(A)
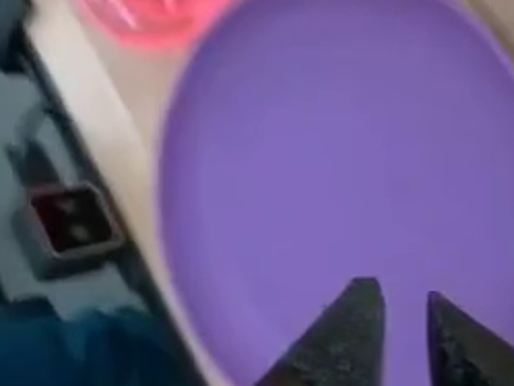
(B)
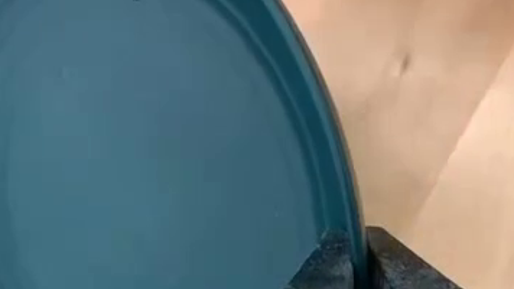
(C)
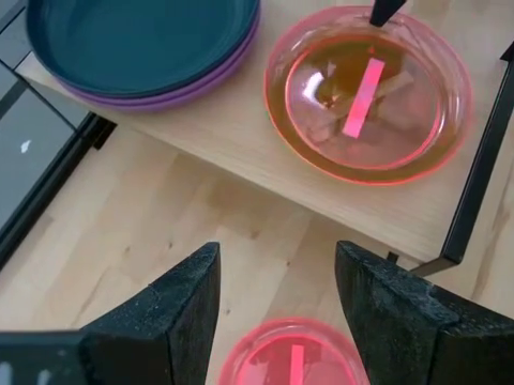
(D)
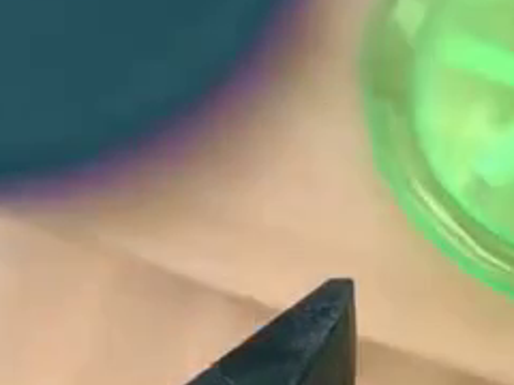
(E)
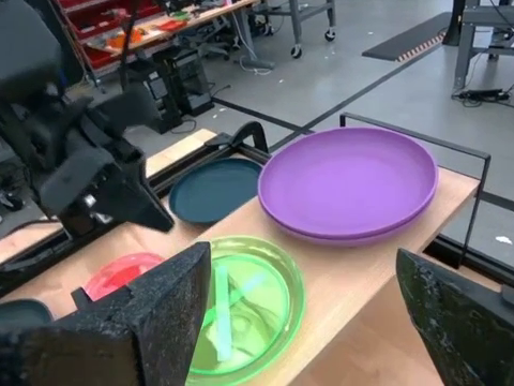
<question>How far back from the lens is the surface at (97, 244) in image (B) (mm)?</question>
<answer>155</answer>
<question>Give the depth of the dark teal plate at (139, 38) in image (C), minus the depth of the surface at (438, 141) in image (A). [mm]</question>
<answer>39</answer>
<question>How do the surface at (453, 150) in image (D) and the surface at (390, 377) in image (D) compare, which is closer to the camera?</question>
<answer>surface at (453, 150) in image (D)</answer>
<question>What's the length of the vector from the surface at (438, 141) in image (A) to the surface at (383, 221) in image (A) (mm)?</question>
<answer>43</answer>
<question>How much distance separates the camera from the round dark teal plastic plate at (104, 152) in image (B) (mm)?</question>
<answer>149</answer>
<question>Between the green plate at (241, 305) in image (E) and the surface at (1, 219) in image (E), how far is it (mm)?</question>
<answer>2629</answer>
